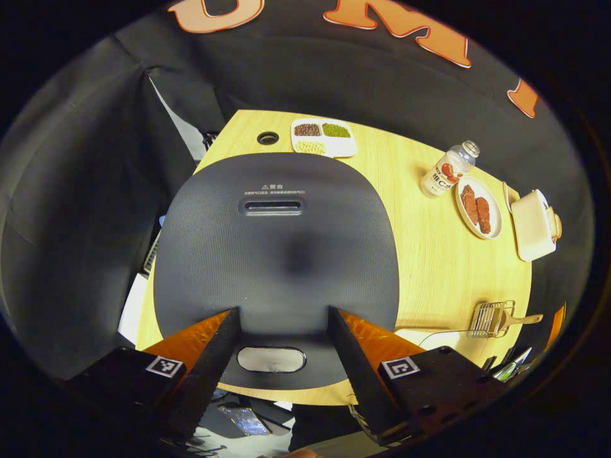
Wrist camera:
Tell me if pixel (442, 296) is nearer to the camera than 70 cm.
Yes
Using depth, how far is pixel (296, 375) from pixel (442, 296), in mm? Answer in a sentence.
Taking depth into account, pixel (296, 375) and pixel (442, 296) are 332 mm apart.
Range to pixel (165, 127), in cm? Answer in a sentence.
From the lens, pixel (165, 127) is about 67.6 cm away.
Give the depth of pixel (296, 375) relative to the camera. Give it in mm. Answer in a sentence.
The distance from the camera to pixel (296, 375) is 131 mm.
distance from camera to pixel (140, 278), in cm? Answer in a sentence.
The range from the camera to pixel (140, 278) is 71.2 cm.
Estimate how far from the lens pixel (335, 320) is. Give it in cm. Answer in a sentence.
In camera coordinates, pixel (335, 320) has a depth of 13.8 cm.
